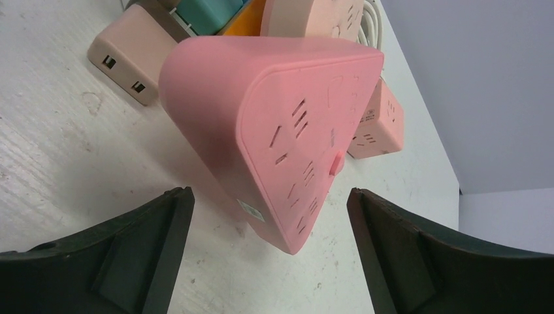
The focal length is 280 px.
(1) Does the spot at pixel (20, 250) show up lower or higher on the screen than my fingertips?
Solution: lower
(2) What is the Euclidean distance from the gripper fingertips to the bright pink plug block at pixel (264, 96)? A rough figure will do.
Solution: ~0.08 metres
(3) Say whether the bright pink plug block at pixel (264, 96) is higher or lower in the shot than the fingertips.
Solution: higher
